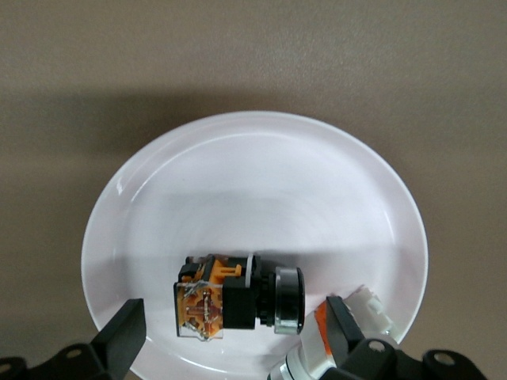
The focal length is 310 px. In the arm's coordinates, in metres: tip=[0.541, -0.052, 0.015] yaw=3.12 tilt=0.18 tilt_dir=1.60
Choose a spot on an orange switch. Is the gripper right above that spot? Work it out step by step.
Orange switch: pixel (230, 297)
Spot straight below the gripper: (235, 302)
Error right in the image ≈ -0.002 m
Error up in the image ≈ 0.010 m
Image right, in the arm's axes = (cos(yaw), sin(yaw)) = (cos(3.12), sin(3.12)) = (-1.000, 0.022)
Image up, in the arm's axes = (-sin(yaw), cos(yaw)) = (-0.022, -1.000)
Move = error right · image right + error up · image up = -0.002 · (-1.000, 0.022) + 0.010 · (-0.022, -1.000) = (0.002, -0.010) m
Target = tip + move = (0.541, -0.052) + (0.002, -0.010) = (0.543, -0.062) m
Distance to move = √(0.002² + (-0.010)²) = 0.010 m
Lined up (within 0.02 m)? 0.010 < 0.02, so yes
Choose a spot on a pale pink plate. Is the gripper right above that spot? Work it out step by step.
Pale pink plate: pixel (261, 190)
Spot straight below the gripper: (235, 302)
Error right in the image ≈ 0.015 m
Error up in the image ≈ 0.056 m
Image right, in the arm's axes = (cos(yaw), sin(yaw)) = (cos(3.12), sin(3.12)) = (-1.000, 0.022)
Image up, in the arm's axes = (-sin(yaw), cos(yaw)) = (-0.022, -1.000)
Move = error right · image right + error up · image up = 0.015 · (-1.000, 0.022) + 0.056 · (-0.022, -1.000) = (-0.016, -0.056) m
Target = tip + move = (0.541, -0.052) + (-0.016, -0.056) = (0.525, -0.108) m
Distance to move = √((-0.016)² + (-0.056)²) = 0.058 m
Lined up (within 0.02 m)? 0.058 ≥ 0.02, so no
